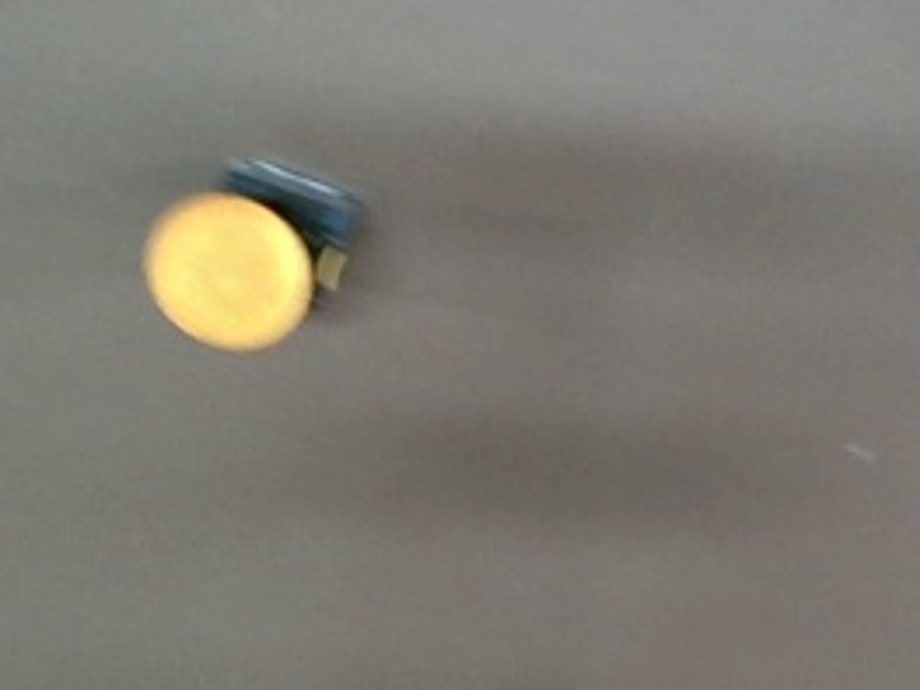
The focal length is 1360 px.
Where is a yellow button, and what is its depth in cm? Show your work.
Location: (229, 260)
Endpoints: (169, 211), (288, 330)
Apparent span = sqrt((288 - 169)**2 + (330 - 211)**2) = 168 px
Real span ~ 4.2 cm
Depth = focal length * real span / apparent span = 1360 * 4.2 / 168 = 34.0 cm
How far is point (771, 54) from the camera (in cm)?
41.1
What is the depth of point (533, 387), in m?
0.436
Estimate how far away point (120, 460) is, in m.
0.436
